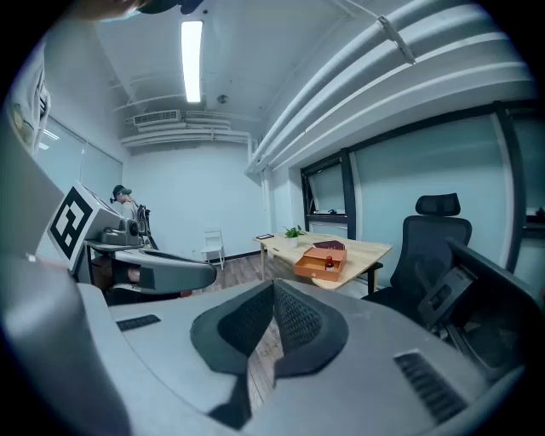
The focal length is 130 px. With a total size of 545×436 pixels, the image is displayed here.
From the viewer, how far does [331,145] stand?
4.297ft

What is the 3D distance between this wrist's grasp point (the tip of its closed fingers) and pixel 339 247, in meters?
0.979

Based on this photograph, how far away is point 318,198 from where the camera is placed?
87.61 inches

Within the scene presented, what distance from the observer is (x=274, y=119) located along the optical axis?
2.094 meters

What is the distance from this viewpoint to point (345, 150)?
137.7 cm

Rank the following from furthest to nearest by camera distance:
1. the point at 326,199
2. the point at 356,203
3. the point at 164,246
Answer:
1. the point at 164,246
2. the point at 326,199
3. the point at 356,203

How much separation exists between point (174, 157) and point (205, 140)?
80.5cm

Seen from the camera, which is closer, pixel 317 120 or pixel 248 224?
pixel 317 120

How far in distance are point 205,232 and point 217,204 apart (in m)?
0.652

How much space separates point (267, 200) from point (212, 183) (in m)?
1.295

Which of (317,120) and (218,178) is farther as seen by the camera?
(218,178)

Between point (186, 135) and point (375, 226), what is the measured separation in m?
3.427

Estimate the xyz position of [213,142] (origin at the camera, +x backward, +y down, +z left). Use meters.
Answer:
(-2.584, -1.738, 1.430)

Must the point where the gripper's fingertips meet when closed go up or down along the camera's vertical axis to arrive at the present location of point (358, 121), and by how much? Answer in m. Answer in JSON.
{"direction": "up", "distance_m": 0.951}

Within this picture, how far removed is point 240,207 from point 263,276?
1689 mm

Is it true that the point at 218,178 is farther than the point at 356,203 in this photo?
Yes

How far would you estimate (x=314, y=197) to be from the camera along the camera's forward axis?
2.272 metres

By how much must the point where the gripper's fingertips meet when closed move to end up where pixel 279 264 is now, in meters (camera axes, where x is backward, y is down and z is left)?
(-2.346, 0.880, -0.104)

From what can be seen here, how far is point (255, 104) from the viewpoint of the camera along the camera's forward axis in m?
2.043

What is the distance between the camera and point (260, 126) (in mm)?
2655

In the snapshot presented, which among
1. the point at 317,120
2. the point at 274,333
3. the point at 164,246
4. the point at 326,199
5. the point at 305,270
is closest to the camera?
the point at 305,270

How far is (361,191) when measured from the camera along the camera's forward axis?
1.363 metres

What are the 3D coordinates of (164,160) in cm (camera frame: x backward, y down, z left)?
(-217.8, -124.6, 241.4)

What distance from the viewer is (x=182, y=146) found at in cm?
231.5

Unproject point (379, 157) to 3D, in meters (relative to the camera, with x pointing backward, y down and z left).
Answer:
(-1.080, -0.634, -1.117)

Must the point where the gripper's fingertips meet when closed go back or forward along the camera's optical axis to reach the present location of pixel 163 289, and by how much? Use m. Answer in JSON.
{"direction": "back", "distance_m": 0.021}

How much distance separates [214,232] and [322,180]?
94.92 inches
